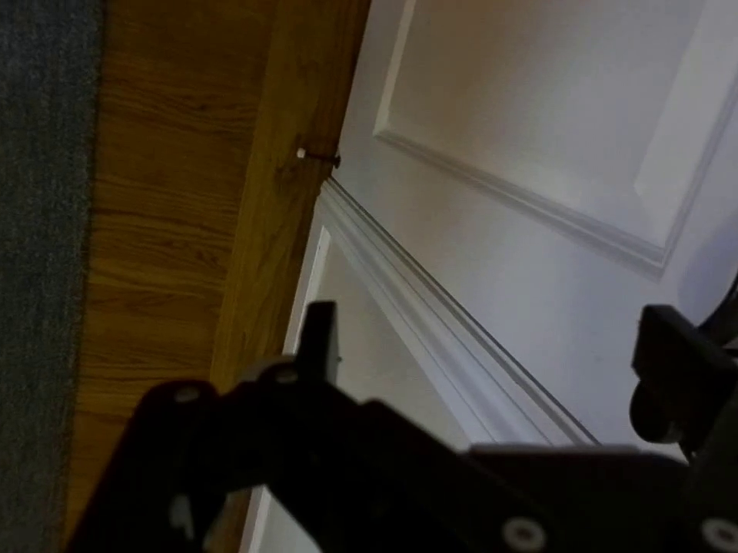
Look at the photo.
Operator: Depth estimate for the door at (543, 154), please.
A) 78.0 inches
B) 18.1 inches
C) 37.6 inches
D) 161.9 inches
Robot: B)
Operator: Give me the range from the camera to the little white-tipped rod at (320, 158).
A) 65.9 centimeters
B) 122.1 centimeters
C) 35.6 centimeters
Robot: B)
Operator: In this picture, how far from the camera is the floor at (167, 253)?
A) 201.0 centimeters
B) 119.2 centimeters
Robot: B)
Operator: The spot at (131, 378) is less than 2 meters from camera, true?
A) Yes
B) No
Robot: A)
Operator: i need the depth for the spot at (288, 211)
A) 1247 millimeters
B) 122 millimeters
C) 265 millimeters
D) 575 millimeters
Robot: A)
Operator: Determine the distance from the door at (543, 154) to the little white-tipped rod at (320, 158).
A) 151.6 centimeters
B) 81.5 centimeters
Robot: B)
